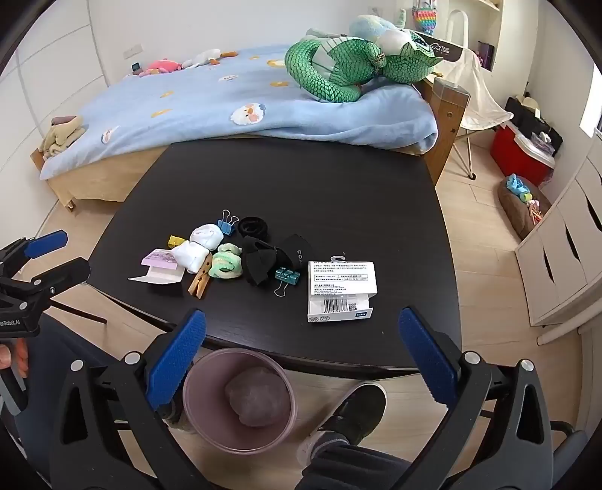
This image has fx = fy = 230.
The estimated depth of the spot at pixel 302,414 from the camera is 470 mm.
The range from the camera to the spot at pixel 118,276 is 272 mm.
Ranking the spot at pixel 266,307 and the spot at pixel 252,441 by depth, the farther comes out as the spot at pixel 252,441.
